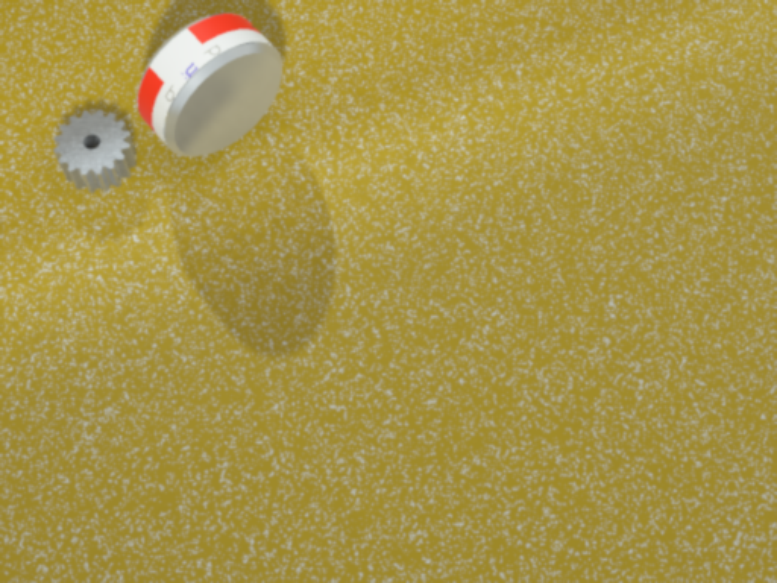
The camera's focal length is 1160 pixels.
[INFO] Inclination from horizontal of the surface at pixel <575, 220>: 0 deg
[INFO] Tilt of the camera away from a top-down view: 25 deg
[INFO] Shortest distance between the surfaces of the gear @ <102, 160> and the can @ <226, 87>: 1.3cm
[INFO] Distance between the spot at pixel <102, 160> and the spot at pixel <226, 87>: 8.9cm
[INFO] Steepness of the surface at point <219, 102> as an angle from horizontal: 90 deg
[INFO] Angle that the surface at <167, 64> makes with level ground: 30 deg
